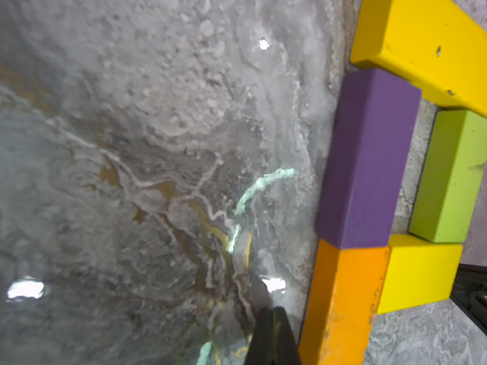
Which one is closer to the lens, the purple block at pixel column 380, row 101 or the lime green block at pixel column 462, row 132, in this image?
A) the purple block
B) the lime green block
A) the purple block
I'm about to grab the lime green block at pixel column 462, row 132. How wide is it?
A) 0.031 meters
B) 0.015 meters
A) 0.031 meters
What gripper opening do I need for the purple block at pixel column 380, row 101?
A) 0.061 meters
B) 0.119 meters
C) 0.232 meters
D) 0.031 meters
D) 0.031 meters
Along the viewing direction, how far away is the yellow block at pixel column 418, row 37?
A) 0.087 meters
B) 0.145 meters
A) 0.087 meters
